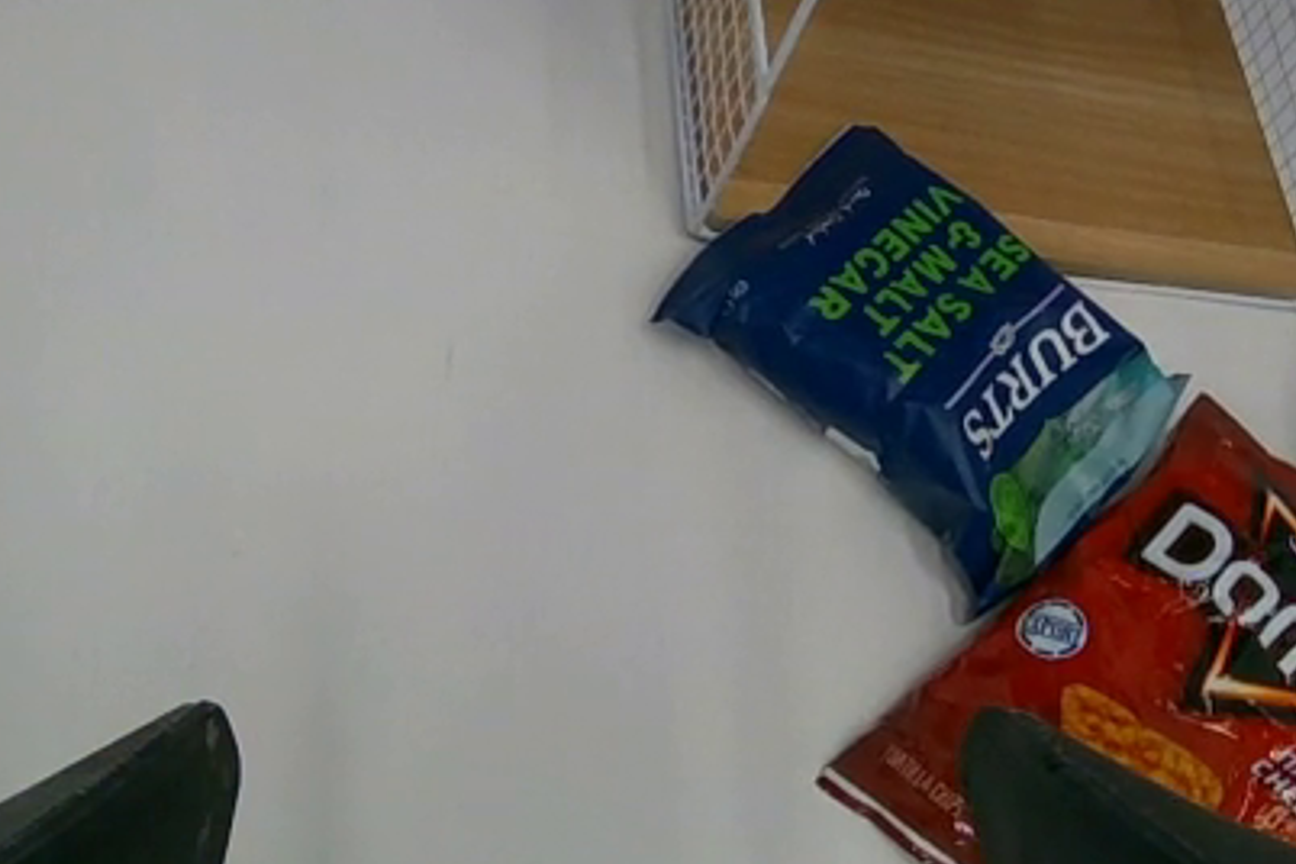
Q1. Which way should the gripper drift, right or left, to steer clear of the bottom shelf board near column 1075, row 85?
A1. Left.

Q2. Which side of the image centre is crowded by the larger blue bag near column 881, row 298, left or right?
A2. Right.

